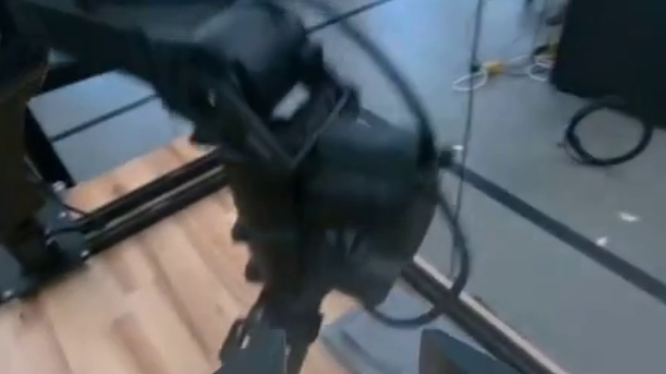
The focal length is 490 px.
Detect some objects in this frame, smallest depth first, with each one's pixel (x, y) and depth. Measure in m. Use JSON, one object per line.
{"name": "black coiled cable", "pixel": [572, 142], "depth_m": 1.943}
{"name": "white cable", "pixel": [541, 68], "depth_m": 2.443}
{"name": "white cable", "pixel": [473, 81], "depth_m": 2.447}

